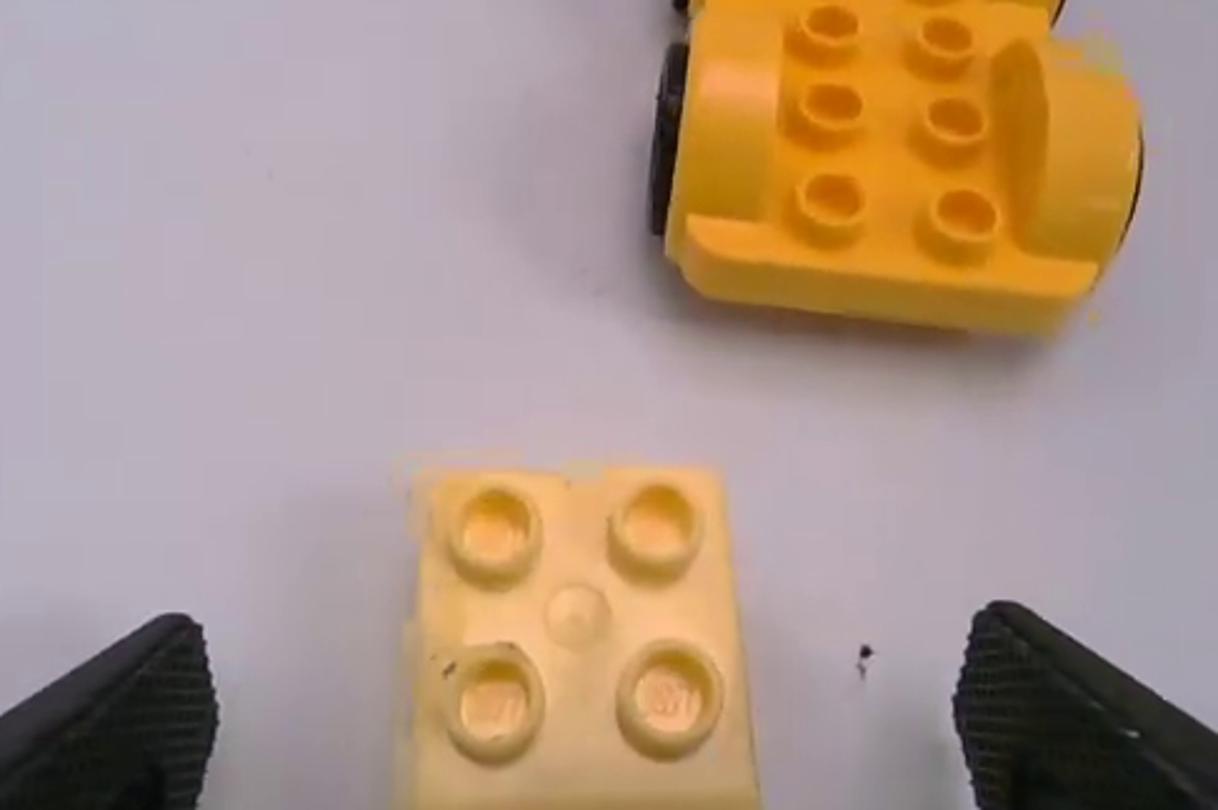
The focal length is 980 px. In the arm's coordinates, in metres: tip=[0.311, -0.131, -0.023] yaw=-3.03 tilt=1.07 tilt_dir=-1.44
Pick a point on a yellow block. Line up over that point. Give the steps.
Yellow block: pixel (576, 616)
Where the gripper would land: (589, 663)
Error right in the image ≈ -0.001 m
Error up in the image ≈ 0.003 m
Image right, in the arm's axes = (cos(yaw), sin(yaw)) = (cos(-3.03), sin(-3.03)) = (-0.994, -0.111)
Image up, in the arm's axes = (-sin(yaw), cos(yaw)) = (0.111, -0.994)
Move = error right · image right + error up · image up = -0.001 · (-0.994, -0.111) + 0.003 · (0.111, -0.994) = (0.001, -0.003) m
New position = tip + move = (0.311, -0.131) + (0.001, -0.003) = (0.312, -0.134) m
Distance to move = √(0.001² + (-0.003)²) = 0.003 m
Lined up before the move (within 0.02 m)? 0.003 < 0.02, so yes
